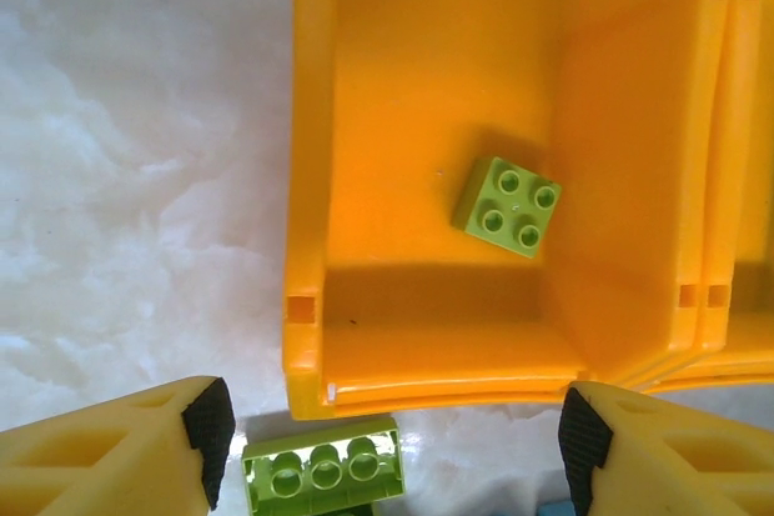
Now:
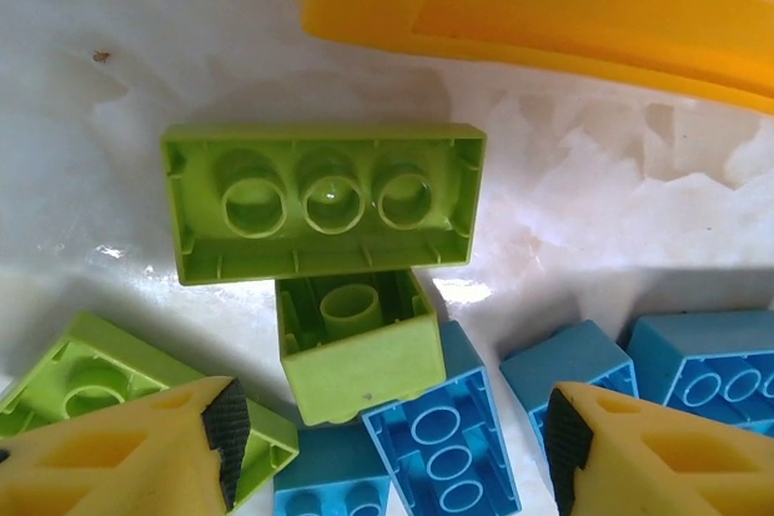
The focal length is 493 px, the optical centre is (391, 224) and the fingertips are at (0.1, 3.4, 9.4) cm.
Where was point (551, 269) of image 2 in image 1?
[470, 481]
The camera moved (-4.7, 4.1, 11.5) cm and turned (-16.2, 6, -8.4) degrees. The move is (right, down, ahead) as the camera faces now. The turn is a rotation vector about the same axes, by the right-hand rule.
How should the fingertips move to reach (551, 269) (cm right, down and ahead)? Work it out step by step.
Match in image 1: (470, 481)
Lens distortion: small
Corrected for the turn = (470, 481) rotated by (16.2, -6, 8.4) degrees = (388, 326)
Parallax in x = 388 - 551 = -163 px
Pixels from centre = 388 - 391 = -3 px
Depth = (focal length · move right - pixels from centre · move ahead) / parallax = (493 · (-4.7) - (-3) · 11.5) / (-163) = (-2317.1 - (-34.5)) / (-163) = -2282.6 / (-163) = 14.0 cm
Right of the camera = (x - centre x) · depth / focal length = (551 - 391) · 14.0 / 493 = 4.5 cm
Down from the camera = (y - centre y) · depth / focal length = (269 - 224) · 14.0 / 493 = 1.3 cm
From the fingertips = (right, down, depth) - fingertips = (4.5, 1.3, 14.0) - (0.1, 3.4, 9.4) = (4.4, -2.1, 4.6) cm
Between the fingers? no
